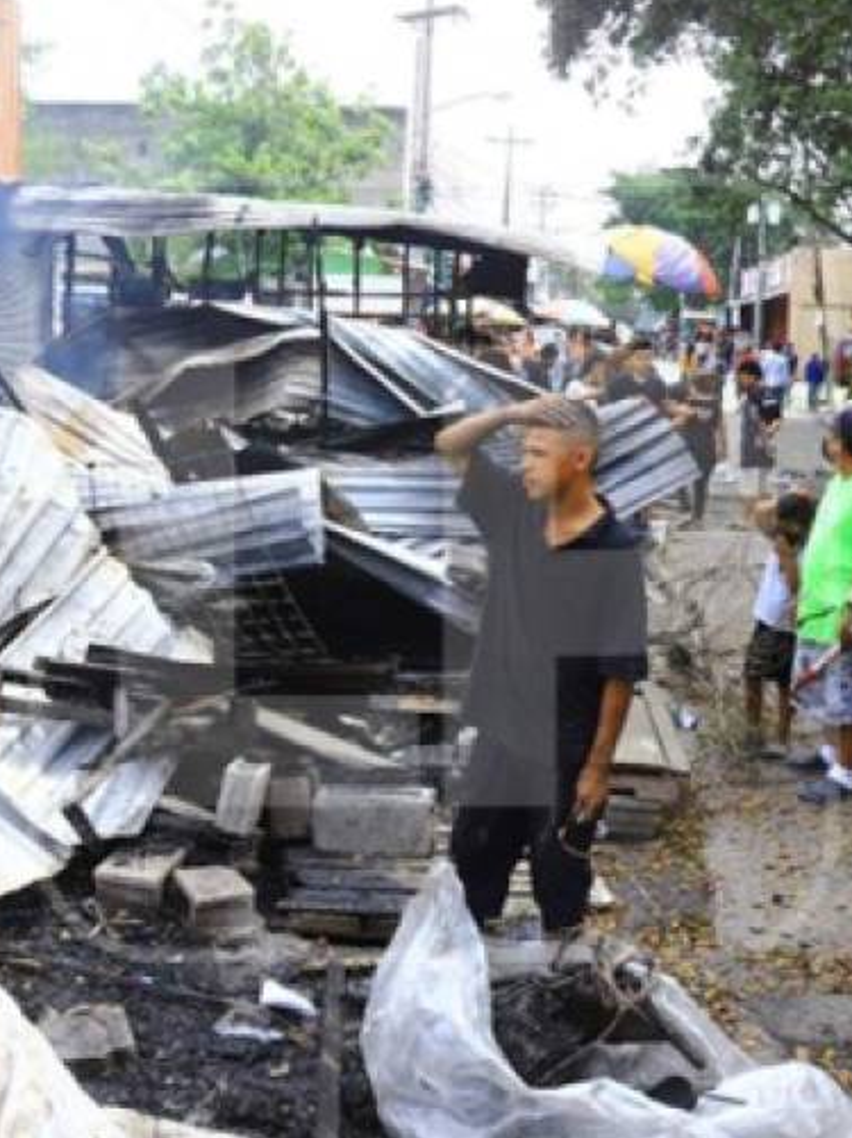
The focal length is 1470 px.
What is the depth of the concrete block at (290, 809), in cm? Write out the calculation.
Edge pixels: (290, 773), (290, 841)
Physical size: about 22.8 cm
Size in the image = 841 - 773 = 68 px
Depth = focal length * physical size / size in the image = 1470 * 22.8 / 68 = 492.9 cm
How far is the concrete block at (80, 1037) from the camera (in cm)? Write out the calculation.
Edge pixels: (44, 1035), (130, 1019)
Physical size: about 21.7 cm
Size in the image = sqrt((130 - 44)^2 + (1035 - 1019)^2) = 87 px
Depth = focal length * physical size / size in the image = 1470 * 21.7 / 87 = 366.7 cm
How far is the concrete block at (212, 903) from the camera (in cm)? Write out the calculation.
Edge pixels: (173, 888), (254, 888)
Physical size: about 24.2 cm
Size in the image = 254 - 173 = 81 px
Depth = focal length * physical size / size in the image = 1470 * 24.2 / 81 = 439.2 cm
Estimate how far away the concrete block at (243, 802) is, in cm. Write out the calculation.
Edge pixels: (250, 760), (233, 835)
Physical size: about 25.1 cm
Size in the image = sqrt((250 - 233)^2 + (835 - 760)^2) = 77 px
Depth = focal length * physical size / size in the image = 1470 * 25.1 / 77 = 479.2 cm
